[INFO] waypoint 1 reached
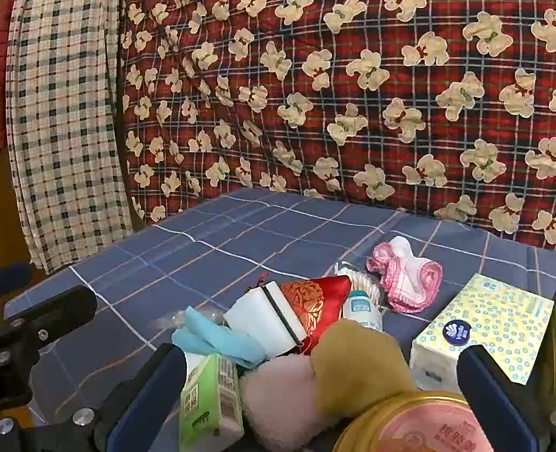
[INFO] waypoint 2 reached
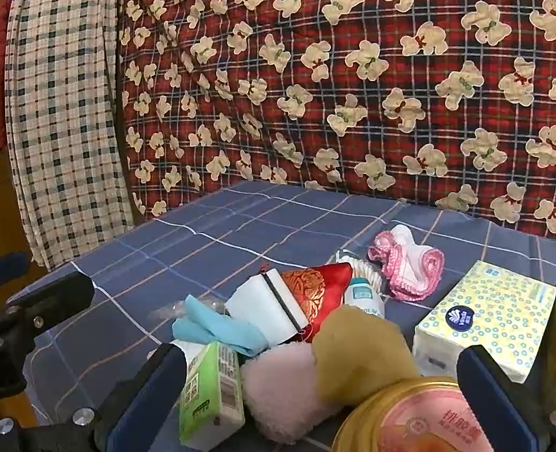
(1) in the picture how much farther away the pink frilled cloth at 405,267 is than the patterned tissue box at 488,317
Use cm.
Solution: 10.9 centimeters
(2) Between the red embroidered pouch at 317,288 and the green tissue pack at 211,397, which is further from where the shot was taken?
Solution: The red embroidered pouch
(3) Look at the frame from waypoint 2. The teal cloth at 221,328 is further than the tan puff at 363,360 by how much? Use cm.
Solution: 3.3 centimeters
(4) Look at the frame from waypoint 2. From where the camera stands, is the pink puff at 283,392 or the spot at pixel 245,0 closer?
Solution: The pink puff at 283,392
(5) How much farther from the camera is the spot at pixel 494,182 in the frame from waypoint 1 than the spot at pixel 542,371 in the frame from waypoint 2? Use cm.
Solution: 25.4 centimeters
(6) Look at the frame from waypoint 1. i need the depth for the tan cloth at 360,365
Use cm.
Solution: 19.7 centimeters
